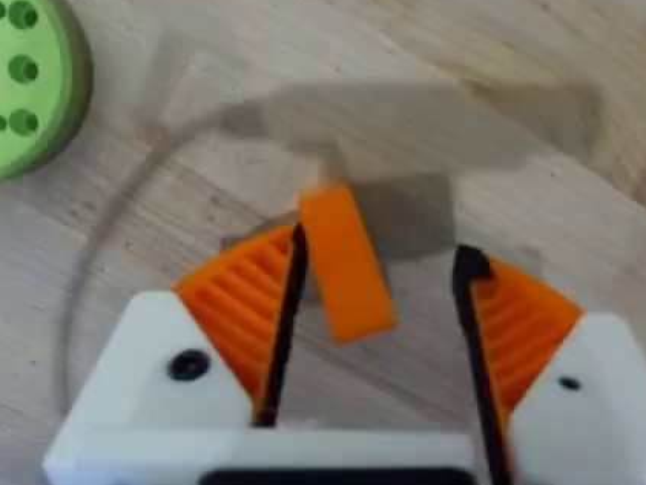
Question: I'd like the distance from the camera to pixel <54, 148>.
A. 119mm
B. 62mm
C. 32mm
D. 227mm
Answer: D

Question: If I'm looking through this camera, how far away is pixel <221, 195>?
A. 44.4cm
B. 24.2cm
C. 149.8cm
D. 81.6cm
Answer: B

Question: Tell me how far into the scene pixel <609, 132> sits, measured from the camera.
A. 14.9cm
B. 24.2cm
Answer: B

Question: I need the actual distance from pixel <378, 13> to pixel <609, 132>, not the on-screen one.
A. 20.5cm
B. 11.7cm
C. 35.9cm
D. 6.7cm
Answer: B

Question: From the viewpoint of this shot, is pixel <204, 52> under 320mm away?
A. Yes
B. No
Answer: A

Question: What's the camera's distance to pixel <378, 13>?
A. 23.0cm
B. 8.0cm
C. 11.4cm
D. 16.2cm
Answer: A

